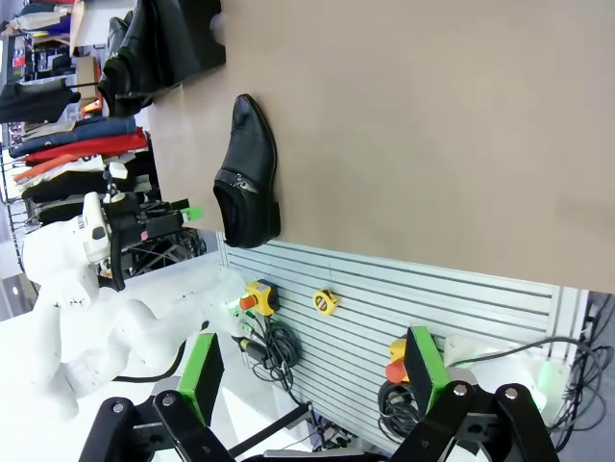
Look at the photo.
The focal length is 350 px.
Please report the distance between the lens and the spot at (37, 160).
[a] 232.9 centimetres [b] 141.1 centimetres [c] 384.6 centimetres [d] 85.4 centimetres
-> b
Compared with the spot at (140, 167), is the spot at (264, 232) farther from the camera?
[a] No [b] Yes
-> a
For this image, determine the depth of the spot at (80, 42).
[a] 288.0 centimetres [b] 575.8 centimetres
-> a
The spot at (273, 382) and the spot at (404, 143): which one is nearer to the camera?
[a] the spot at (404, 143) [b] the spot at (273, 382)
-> a
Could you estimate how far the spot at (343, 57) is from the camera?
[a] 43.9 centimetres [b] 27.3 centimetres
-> a
